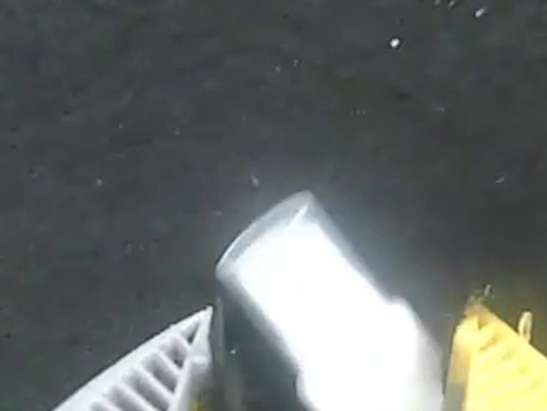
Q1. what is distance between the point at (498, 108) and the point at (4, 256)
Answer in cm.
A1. 9.0 cm

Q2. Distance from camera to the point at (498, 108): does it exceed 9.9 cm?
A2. yes

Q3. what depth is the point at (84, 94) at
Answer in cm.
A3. 13.0 cm

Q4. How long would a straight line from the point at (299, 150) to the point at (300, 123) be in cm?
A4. 0.5 cm

